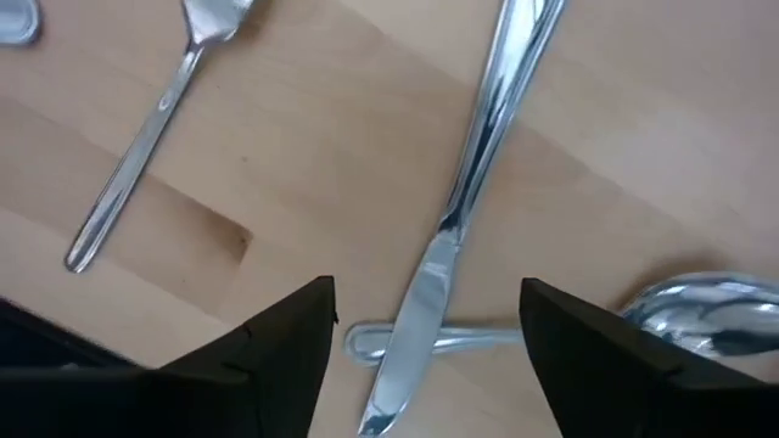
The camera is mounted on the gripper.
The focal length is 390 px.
Prompt: would the gripper's fingertips end up beyond the fork at (x=140, y=145) after going 20 mm forward?
Response: Nope.

Prompt: Keeping the knife at (x=470, y=184) where it is, which way must the fork at (x=140, y=145) be moved to reach it, right or left?
Response: right

Prompt: Can you tell me whether moving the gripper 38 mm forward would leave its fingertips short of the knife at (x=470, y=184)?
Response: Yep.

